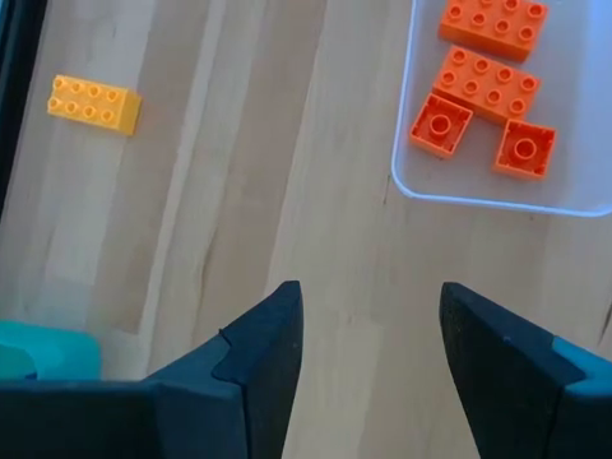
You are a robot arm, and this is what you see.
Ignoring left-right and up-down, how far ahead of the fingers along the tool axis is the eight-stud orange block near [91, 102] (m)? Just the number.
0.238
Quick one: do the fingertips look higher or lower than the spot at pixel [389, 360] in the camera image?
higher
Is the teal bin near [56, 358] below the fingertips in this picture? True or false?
true
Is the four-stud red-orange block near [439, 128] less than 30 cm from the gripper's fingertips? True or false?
true
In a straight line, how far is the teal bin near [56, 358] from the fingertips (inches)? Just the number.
10.6
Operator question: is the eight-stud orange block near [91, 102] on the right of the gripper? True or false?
false
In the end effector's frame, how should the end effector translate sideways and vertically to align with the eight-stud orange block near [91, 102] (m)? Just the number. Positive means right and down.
[-0.200, -0.043]
